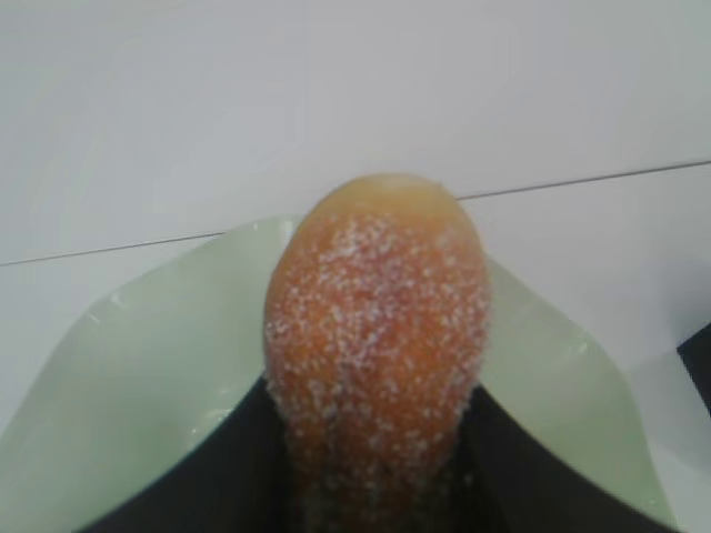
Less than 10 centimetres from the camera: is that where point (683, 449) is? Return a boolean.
false
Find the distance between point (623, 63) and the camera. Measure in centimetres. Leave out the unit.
35.1
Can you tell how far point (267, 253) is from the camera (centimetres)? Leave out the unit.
21.3
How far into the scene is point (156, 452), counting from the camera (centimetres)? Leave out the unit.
20.9
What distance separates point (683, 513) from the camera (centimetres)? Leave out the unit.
21.7
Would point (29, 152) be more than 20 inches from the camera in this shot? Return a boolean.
false
